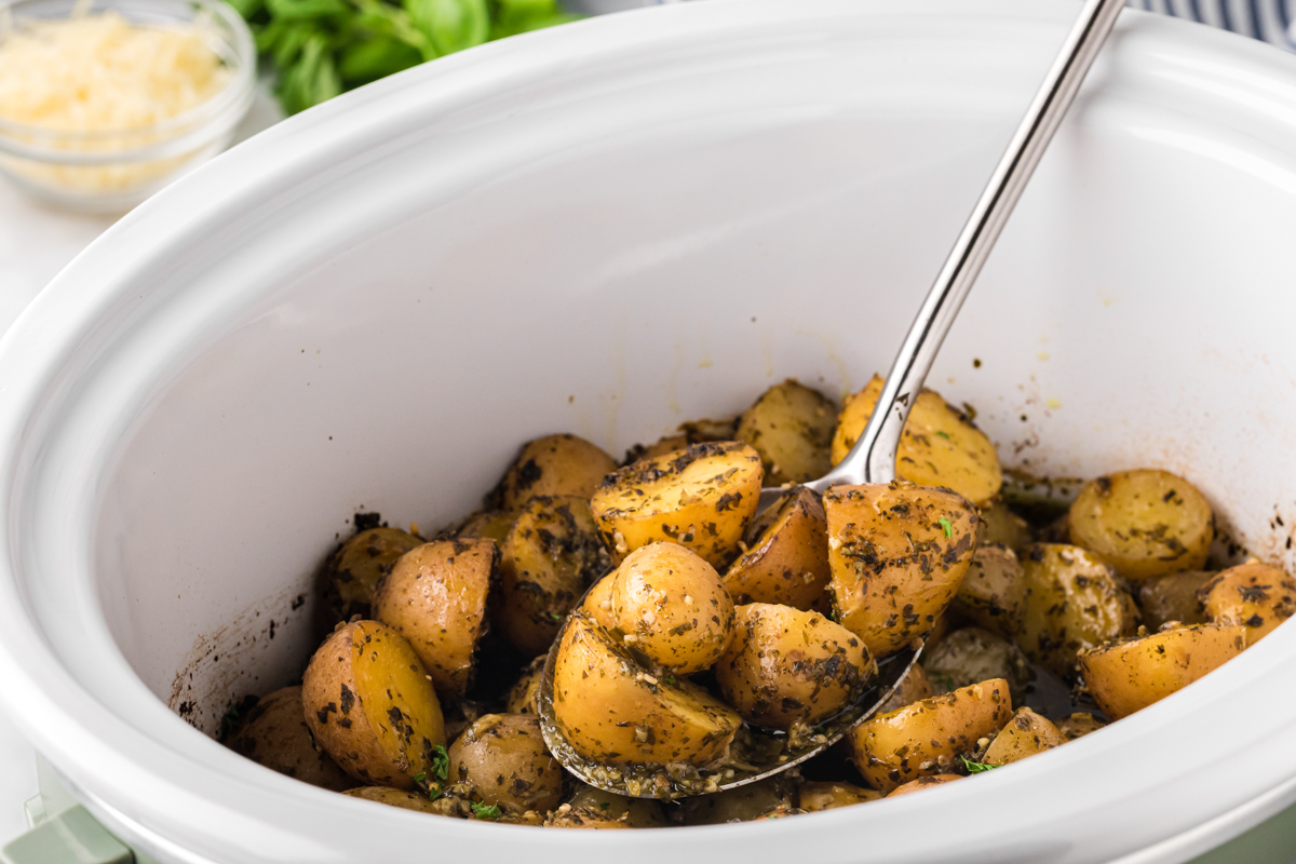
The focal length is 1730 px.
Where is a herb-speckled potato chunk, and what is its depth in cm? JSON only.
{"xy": [631, 705], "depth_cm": 38.5}
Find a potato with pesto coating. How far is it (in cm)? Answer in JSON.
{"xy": [895, 558], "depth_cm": 41.8}
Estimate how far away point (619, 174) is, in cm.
48.2
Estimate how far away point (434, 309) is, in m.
0.469
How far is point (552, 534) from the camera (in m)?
0.463
